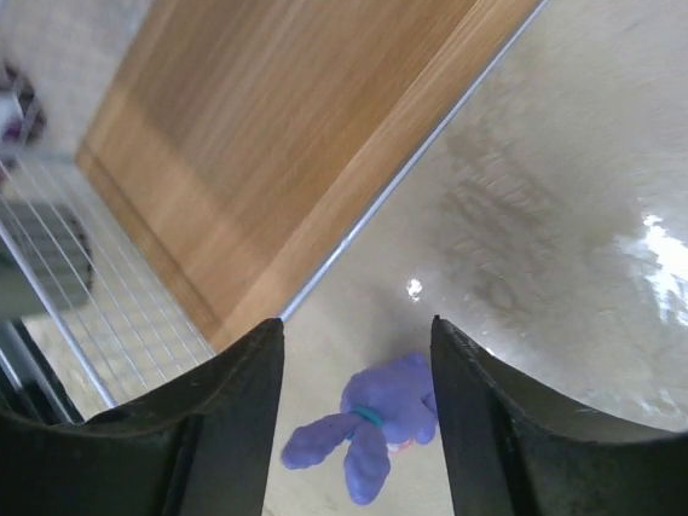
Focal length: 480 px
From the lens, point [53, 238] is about 0.332m away.
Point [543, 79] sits 0.202m from the camera.
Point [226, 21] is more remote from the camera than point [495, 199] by 0.051m.
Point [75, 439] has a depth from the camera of 0.042m.
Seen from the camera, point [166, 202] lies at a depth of 0.293m.
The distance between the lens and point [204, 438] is 0.075m.
